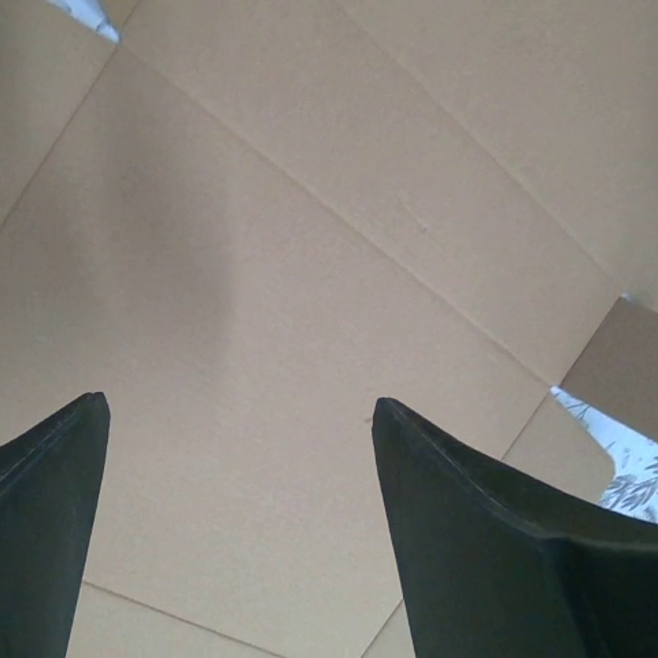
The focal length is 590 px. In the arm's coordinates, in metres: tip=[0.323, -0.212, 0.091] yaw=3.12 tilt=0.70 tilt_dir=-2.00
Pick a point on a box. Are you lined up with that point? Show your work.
Box: at (267, 215)
Going straight down, the gripper lands at: (175, 333)
Error right in the image ≈ 0.037 m
Error up in the image ≈ 0.045 m
Image right, in the arm's axes = (cos(yaw), sin(yaw)) = (cos(3.12), sin(3.12)) = (-1.000, 0.022)
Image up, in the arm's axes = (-sin(yaw), cos(yaw)) = (-0.022, -1.000)
Move = error right · image right + error up · image up = 0.037 · (-1.000, 0.022) + 0.045 · (-0.022, -1.000) = (-0.038, -0.044) m
Goal = tip + move = (0.323, -0.212) + (-0.038, -0.044) = (0.285, -0.256) m
Distance to move = √((-0.038)² + (-0.044)²) = 0.058 m
Lined up (within 0.02 m)? 0.058 ≥ 0.02, so no
